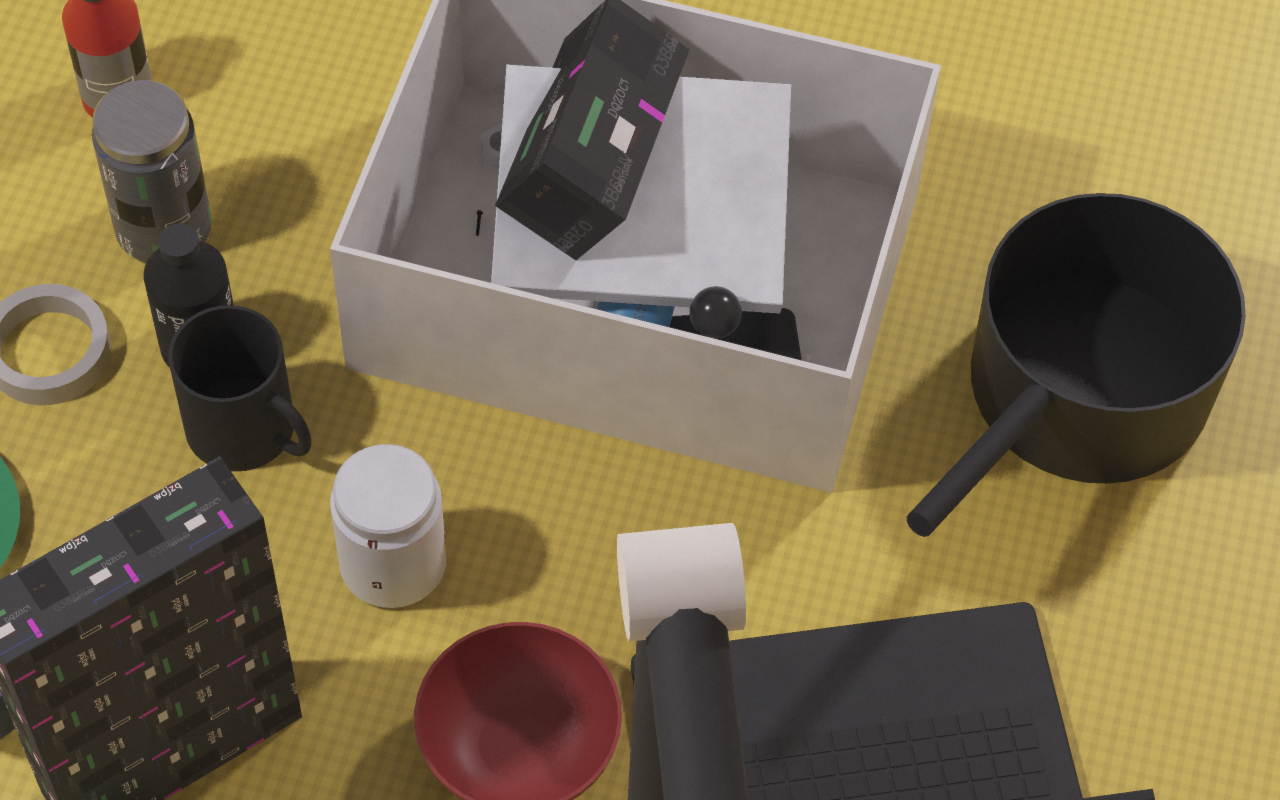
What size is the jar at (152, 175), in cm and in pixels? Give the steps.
True size: about 11.9 cm
Endpoints: (130, 81), (165, 226)
Size in the image = sqrt((165 - 130)^2 + (226 - 81)^2) = 149 px
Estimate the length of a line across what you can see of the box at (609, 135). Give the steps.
True size: about 9.4 cm
Endpoints: (540, 106), (650, 152)
Size in the image = sqrt((650 - 540)^2 + (152 - 106)^2) = 119 px
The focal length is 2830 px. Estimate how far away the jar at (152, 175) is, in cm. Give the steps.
Depth = focal length * true size / size in the image = 2830 * 11.9 / 149 = 226.0 cm
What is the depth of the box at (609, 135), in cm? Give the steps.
Depth = focal length * true size / size in the image = 2830 * 9.4 / 119 = 223.5 cm
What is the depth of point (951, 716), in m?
2.095
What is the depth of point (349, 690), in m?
2.110
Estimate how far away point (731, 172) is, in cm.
219.3
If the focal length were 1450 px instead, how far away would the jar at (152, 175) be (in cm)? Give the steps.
Depth = focal length * true size / size in the image = 1450 * 11.9 / 149 = 115.8 cm
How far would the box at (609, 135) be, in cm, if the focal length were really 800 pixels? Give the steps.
Depth = focal length * true size / size in the image = 800 * 9.4 / 119 = 63.2 cm
